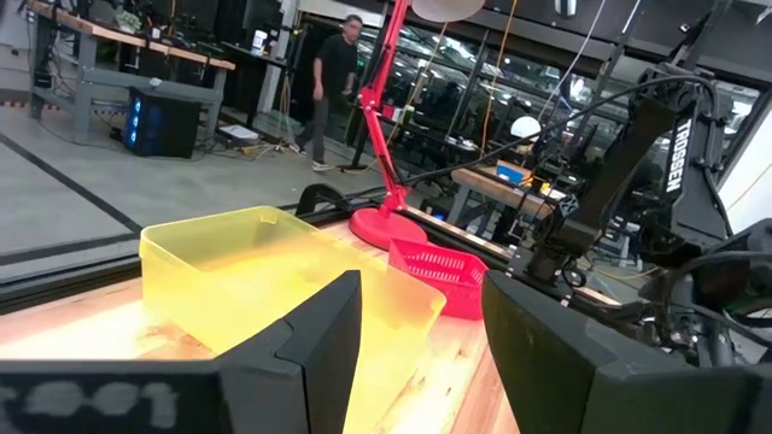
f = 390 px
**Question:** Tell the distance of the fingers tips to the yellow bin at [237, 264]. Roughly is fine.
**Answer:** 15 inches

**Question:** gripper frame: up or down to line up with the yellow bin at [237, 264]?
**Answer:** down

